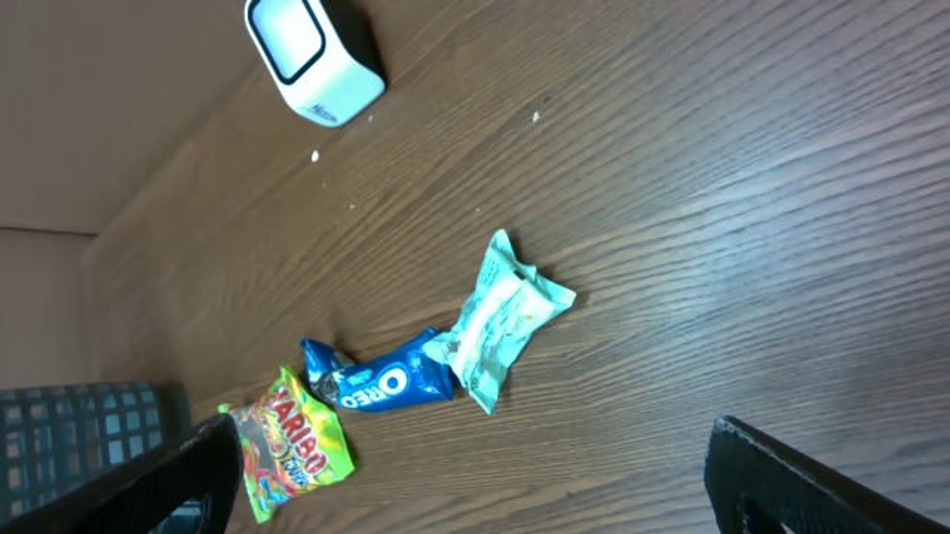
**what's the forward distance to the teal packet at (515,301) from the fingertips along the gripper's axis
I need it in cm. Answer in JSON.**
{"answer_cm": 22.6}

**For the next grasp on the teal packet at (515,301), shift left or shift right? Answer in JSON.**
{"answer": "right"}

